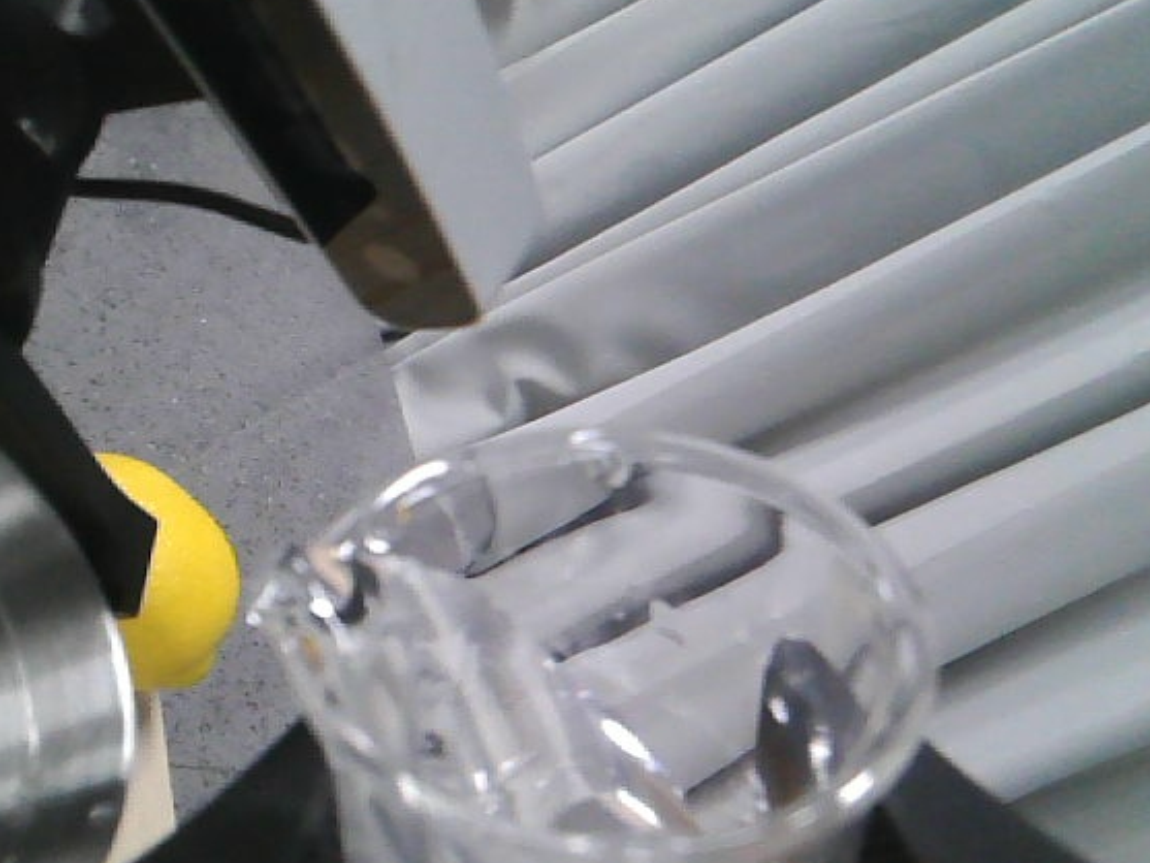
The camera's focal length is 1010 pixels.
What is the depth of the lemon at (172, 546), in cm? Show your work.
Physical size ≈ 7.1 cm
Opposite edges: (162, 471), (191, 684)
Size in pixels = √((191 − 162)² + (684 − 471)²) = 215 px
Distance = focal length × physical size ÷ size in pixels = 1010 × 7.1 ÷ 215 = 33.4 cm
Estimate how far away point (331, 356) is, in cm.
71.7
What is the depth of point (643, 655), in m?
0.114
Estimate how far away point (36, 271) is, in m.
0.121
